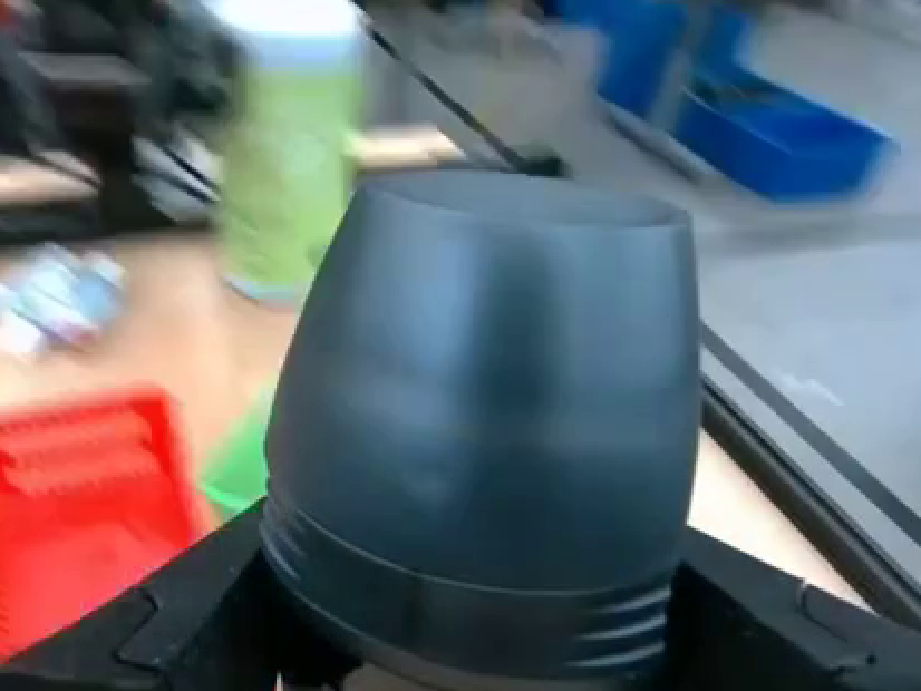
farther from camera (the dark grey oblong bottle vs the green basket at (235, 475)) = green basket
sensor-to-blue basket at (783, 143) distance (millimeters) = 2956
the blue basket at (783, 143) tip-to-tip length (millimeters) = 764
